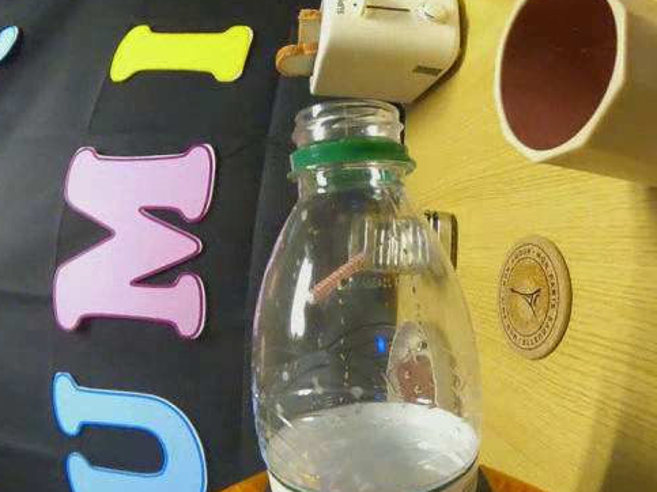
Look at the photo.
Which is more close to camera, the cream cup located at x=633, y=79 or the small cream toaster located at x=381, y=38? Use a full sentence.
When the cream cup located at x=633, y=79 and the small cream toaster located at x=381, y=38 are compared by distance to the camera, the closer is the cream cup.
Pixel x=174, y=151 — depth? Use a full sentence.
From the lens, pixel x=174, y=151 is about 0.749 m away.
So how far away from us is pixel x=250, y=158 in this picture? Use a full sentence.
From where the picture was taken, pixel x=250, y=158 is about 0.749 m away.
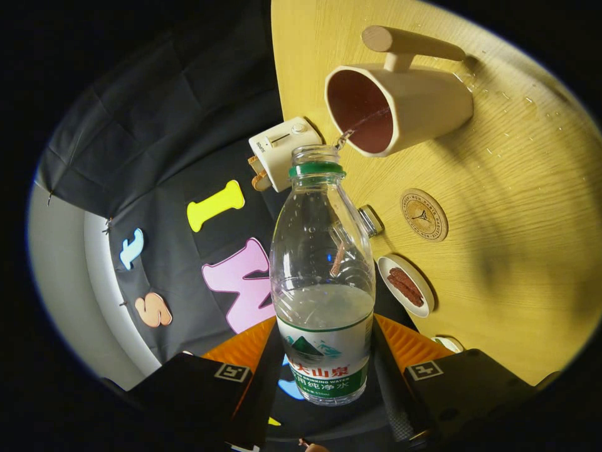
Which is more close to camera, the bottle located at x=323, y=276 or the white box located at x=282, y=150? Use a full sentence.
When the bottle located at x=323, y=276 and the white box located at x=282, y=150 are compared by distance to the camera, the closer is the bottle.
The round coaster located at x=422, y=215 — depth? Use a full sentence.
From the lens, the round coaster located at x=422, y=215 is about 0.255 m away.
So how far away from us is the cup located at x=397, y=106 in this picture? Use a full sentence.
From where the picture was taken, the cup located at x=397, y=106 is about 0.071 m away.
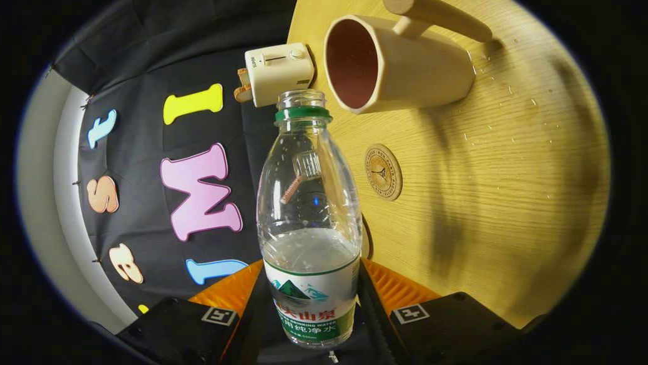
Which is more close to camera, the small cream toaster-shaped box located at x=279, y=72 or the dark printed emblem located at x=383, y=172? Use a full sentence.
When the small cream toaster-shaped box located at x=279, y=72 and the dark printed emblem located at x=383, y=172 are compared by distance to the camera, the closer is the dark printed emblem.
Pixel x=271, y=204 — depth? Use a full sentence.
From the lens, pixel x=271, y=204 is about 0.101 m away.
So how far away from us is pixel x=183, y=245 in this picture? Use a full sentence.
From where the picture was taken, pixel x=183, y=245 is about 0.609 m away.
